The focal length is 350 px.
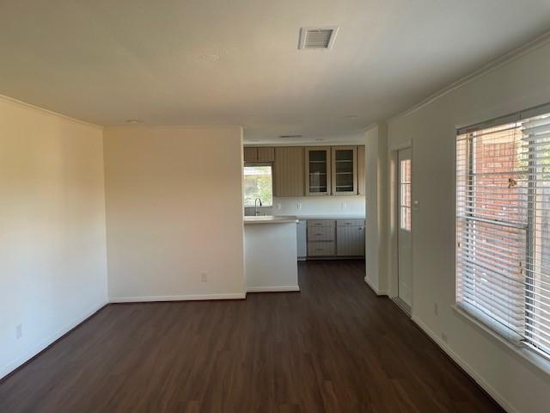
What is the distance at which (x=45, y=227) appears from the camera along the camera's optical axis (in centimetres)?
346

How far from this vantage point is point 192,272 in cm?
473

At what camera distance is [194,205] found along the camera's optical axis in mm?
4688

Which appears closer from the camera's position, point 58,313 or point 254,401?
point 254,401

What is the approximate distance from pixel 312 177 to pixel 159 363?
4801mm

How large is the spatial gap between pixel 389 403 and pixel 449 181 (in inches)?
72.7

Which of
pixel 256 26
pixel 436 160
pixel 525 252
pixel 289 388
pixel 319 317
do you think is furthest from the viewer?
pixel 319 317

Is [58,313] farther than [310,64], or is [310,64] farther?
[58,313]

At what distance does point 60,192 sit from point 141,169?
113cm

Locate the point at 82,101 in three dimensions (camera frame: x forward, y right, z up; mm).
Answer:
(3146, -1759, 960)

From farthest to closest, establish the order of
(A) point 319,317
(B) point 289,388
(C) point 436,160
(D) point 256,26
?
(A) point 319,317 → (C) point 436,160 → (B) point 289,388 → (D) point 256,26

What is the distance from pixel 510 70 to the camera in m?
2.24

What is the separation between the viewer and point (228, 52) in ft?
6.74

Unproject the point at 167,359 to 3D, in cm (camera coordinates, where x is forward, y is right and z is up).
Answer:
(317, -99, -140)

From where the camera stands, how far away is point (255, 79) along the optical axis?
2.58m

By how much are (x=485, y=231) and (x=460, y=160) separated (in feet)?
2.08

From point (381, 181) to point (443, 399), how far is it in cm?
283

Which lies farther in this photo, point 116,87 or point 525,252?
point 116,87

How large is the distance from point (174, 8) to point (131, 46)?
21.5 inches

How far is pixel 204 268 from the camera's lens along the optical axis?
473cm

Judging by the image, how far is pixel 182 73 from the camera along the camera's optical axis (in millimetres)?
2430

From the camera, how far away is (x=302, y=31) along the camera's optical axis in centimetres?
179

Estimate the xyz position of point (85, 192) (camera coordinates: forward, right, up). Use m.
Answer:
(4.21, -2.31, 0.17)
